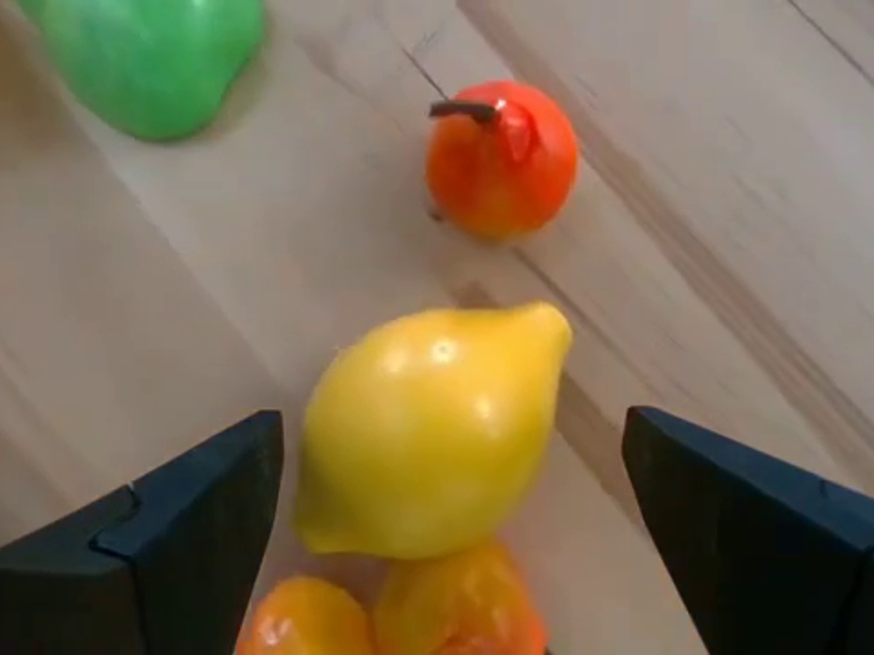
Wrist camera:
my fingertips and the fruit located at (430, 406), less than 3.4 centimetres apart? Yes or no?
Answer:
yes
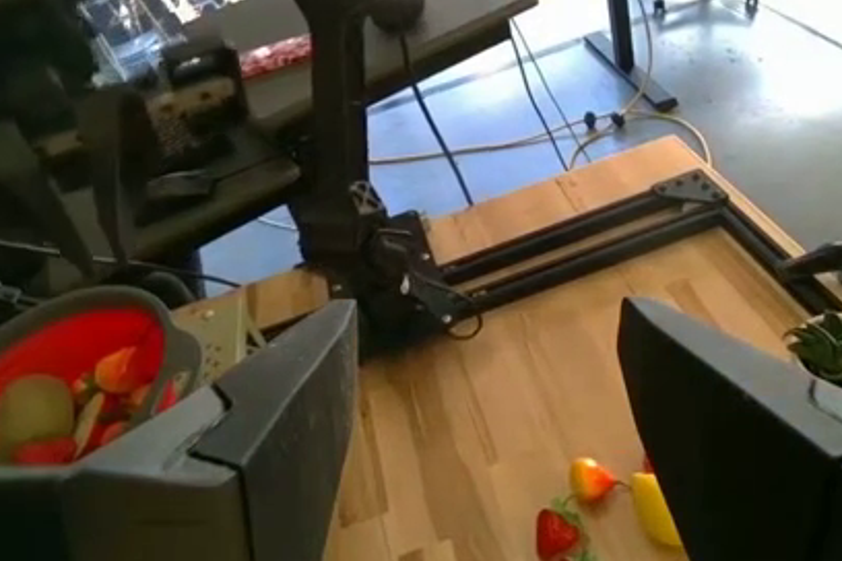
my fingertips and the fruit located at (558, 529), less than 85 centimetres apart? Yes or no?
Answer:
yes
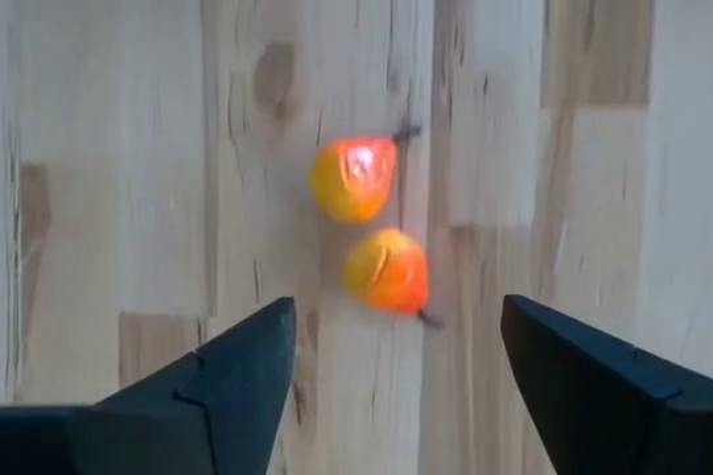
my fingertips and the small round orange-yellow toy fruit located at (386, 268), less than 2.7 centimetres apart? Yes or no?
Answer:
no
